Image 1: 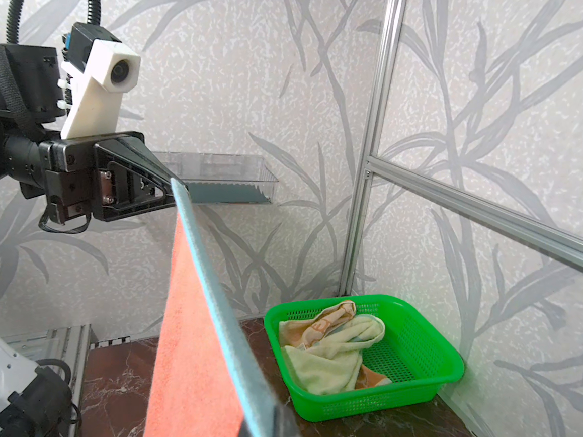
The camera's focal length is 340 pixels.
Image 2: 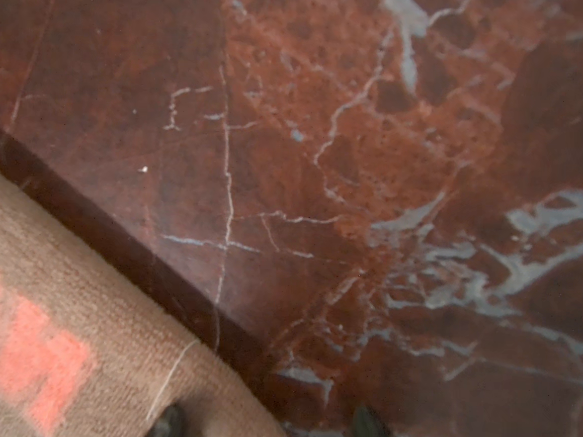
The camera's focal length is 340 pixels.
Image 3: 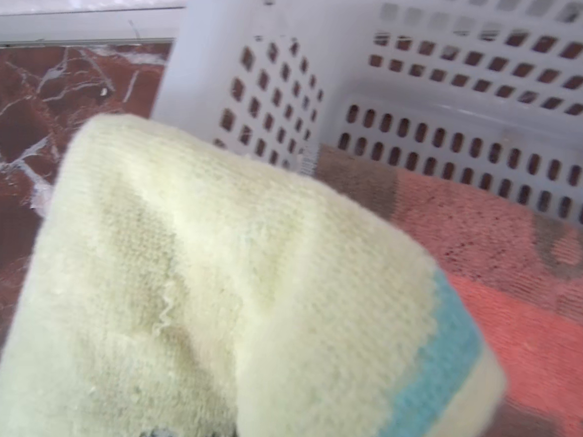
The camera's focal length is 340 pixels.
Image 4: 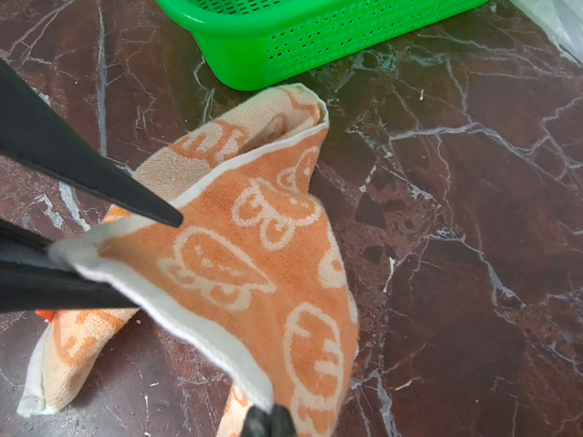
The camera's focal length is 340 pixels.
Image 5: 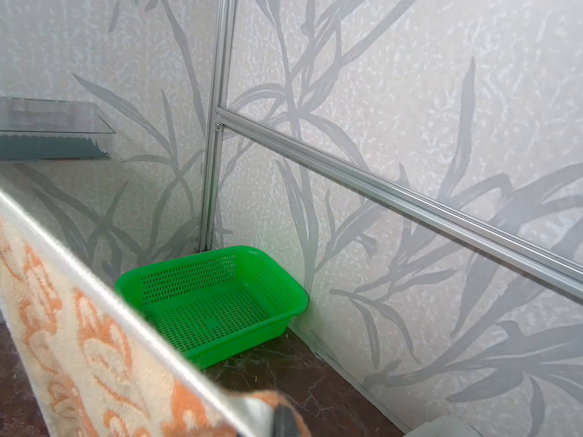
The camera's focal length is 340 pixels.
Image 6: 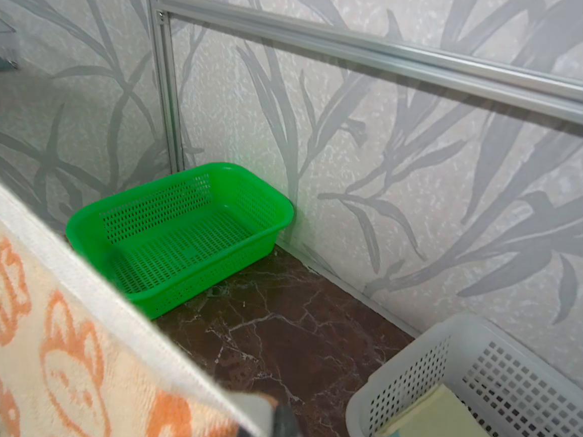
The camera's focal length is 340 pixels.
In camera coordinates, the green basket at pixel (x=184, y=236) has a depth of 713mm.
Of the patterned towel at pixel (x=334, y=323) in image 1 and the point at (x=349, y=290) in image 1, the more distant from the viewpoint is the point at (x=349, y=290) in image 1.
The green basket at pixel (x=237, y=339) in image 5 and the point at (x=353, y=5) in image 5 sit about 602mm from each other.
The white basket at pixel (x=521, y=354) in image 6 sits 463mm from the camera.
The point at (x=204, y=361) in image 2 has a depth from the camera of 93mm.
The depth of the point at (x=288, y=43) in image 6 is 529mm.
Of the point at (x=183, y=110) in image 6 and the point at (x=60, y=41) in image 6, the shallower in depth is the point at (x=60, y=41) in image 6.
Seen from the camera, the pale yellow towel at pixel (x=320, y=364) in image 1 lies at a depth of 687mm.
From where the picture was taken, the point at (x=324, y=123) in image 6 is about 592mm away.
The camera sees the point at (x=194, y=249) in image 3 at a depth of 82mm.
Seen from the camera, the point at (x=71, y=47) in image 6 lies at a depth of 639mm.
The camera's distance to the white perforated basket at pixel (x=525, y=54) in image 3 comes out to 150mm.
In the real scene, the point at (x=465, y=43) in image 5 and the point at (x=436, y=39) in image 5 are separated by 43mm, point to point.
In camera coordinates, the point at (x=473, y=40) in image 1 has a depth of 684mm.
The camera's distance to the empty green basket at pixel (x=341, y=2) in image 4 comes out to 234mm.
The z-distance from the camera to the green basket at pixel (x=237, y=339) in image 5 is 630mm.
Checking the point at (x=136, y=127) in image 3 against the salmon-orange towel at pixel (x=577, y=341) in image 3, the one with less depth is the point at (x=136, y=127) in image 3.
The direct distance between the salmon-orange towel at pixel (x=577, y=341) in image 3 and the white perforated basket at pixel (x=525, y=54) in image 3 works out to 126mm.
